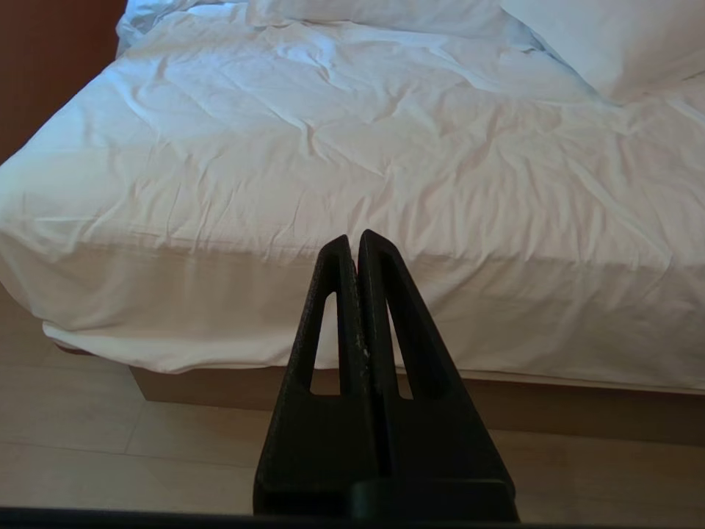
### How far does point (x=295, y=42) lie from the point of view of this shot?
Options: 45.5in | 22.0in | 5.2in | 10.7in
45.5in

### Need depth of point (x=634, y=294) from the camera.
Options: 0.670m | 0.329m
0.670m

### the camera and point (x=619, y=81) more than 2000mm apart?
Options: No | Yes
No

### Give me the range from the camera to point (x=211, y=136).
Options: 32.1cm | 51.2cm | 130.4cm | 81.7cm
81.7cm

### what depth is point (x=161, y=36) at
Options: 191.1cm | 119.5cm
119.5cm

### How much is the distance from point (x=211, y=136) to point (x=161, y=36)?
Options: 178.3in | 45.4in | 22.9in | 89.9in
22.9in

